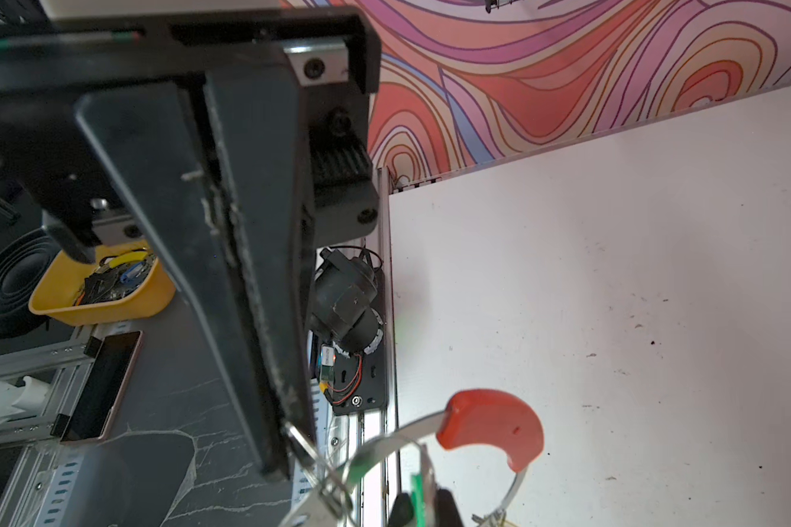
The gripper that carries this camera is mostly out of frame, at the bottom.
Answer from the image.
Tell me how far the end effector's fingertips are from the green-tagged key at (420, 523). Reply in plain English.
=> The separation between the fingertips and the green-tagged key at (420, 523) measures 16 mm.
